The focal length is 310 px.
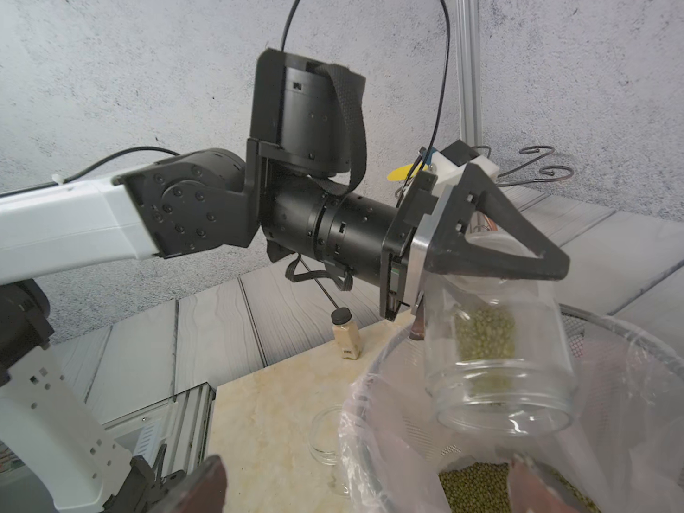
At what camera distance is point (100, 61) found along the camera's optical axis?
19.90 inches

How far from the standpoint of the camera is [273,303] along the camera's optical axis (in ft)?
2.264

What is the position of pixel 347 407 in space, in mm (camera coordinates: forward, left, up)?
(234, -5, -110)

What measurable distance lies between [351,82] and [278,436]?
538 millimetres

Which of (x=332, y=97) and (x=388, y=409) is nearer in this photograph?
(x=332, y=97)

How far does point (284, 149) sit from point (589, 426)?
1.104 ft

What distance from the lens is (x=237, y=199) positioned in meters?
0.222

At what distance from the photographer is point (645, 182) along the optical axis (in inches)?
15.76

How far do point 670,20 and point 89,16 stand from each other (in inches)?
28.53

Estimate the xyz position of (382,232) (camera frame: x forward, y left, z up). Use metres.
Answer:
(0.204, -0.028, 0.014)

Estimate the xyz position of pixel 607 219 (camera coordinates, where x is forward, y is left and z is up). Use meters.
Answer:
(0.460, -0.420, 0.054)

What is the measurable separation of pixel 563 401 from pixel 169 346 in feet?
2.323

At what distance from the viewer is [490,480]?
1.102ft

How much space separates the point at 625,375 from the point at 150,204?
1.257 ft

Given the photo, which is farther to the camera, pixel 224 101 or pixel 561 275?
pixel 224 101

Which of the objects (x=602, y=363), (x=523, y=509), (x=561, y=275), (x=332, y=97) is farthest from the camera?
(x=602, y=363)

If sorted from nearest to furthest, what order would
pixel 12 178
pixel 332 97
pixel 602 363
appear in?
pixel 332 97 → pixel 602 363 → pixel 12 178

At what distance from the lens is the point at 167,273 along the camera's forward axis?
625 mm

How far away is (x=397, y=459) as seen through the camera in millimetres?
207

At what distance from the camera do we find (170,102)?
0.541 meters

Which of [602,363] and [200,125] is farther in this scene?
[200,125]

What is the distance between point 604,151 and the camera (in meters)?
0.441

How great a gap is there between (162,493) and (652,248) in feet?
2.630
